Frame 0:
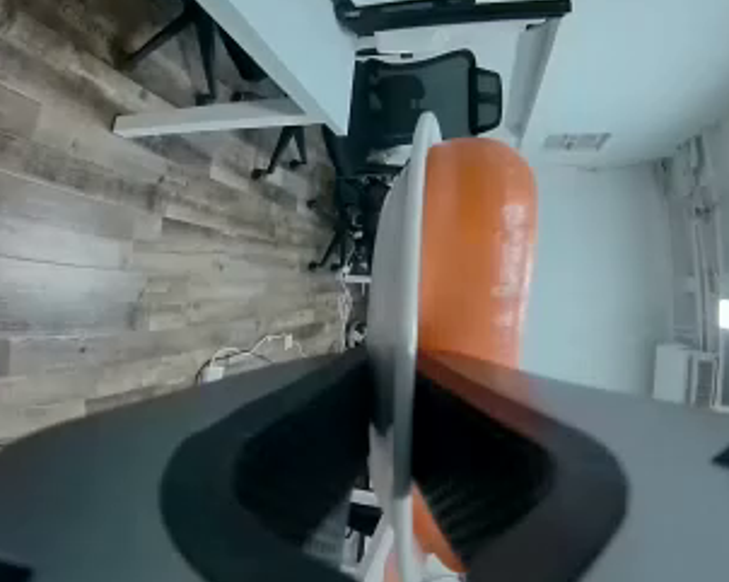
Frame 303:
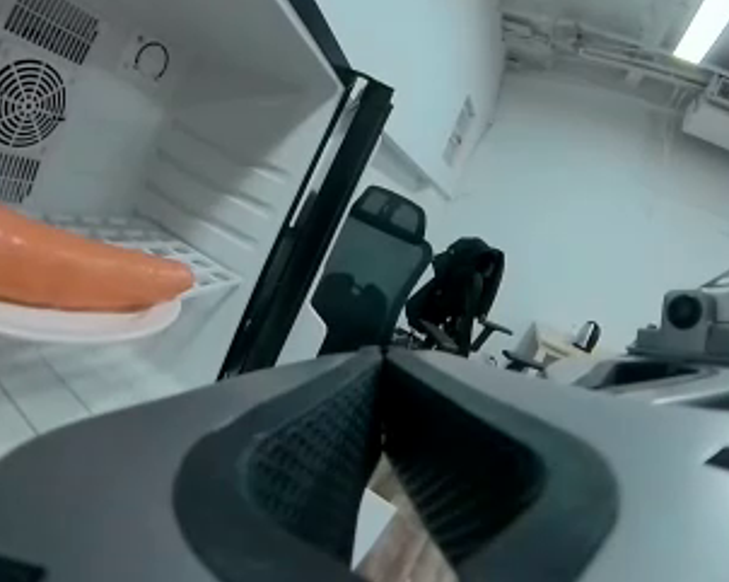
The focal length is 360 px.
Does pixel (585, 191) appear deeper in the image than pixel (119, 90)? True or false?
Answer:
True
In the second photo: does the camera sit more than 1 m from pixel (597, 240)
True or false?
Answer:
True
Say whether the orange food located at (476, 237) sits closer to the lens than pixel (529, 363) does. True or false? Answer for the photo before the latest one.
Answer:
True
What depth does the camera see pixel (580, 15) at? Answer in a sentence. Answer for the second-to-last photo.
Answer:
The camera sees pixel (580, 15) at a depth of 1.18 m.
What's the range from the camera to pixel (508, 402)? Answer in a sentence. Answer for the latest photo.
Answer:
The distance from the camera to pixel (508, 402) is 0.08 m.
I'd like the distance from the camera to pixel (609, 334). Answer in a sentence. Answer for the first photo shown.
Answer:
The depth at pixel (609, 334) is 3.32 m.
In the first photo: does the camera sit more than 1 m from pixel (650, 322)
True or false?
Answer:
True
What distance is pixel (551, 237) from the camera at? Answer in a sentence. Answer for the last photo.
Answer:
The range from the camera to pixel (551, 237) is 3.09 m.
